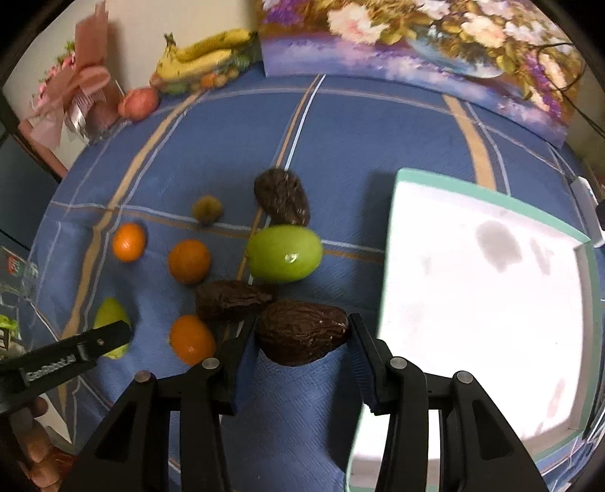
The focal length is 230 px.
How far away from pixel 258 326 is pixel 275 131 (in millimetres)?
216

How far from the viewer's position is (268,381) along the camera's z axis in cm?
14.3

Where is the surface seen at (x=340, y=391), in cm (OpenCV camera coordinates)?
(2.6, 8.8, 13.5)

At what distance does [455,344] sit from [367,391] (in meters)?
0.106

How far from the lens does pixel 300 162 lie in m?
0.207

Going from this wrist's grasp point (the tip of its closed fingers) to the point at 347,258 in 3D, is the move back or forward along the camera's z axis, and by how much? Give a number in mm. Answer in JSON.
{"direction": "forward", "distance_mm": 40}

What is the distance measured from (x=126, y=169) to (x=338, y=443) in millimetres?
419

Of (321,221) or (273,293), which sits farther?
(321,221)

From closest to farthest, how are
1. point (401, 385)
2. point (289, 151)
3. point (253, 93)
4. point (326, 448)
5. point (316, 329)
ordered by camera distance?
point (401, 385) < point (316, 329) < point (326, 448) < point (289, 151) < point (253, 93)

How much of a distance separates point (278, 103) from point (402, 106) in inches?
6.39

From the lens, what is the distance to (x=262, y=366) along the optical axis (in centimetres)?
14.7

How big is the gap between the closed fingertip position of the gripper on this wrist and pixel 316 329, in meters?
0.031

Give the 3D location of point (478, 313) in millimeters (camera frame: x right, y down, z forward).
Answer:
(136, 42, 137)

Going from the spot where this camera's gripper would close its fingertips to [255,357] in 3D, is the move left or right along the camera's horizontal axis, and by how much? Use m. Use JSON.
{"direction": "left", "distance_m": 0.022}

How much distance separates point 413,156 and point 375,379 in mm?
209

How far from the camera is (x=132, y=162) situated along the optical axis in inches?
10.34

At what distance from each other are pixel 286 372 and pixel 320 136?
22.0cm

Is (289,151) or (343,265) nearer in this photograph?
(343,265)

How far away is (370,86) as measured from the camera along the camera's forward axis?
0.841ft

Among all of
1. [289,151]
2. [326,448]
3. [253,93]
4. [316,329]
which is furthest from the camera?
[253,93]

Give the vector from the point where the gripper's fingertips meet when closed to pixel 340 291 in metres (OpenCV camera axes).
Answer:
(0.026, -0.014, 0.031)

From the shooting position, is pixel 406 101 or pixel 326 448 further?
pixel 406 101

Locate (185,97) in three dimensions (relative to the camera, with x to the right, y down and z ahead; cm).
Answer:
(-22.5, -31.6, 32.6)

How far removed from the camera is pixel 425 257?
0.523 feet

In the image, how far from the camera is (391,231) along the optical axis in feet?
0.463

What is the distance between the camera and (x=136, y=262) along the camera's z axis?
0.193m

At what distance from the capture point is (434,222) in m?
0.169
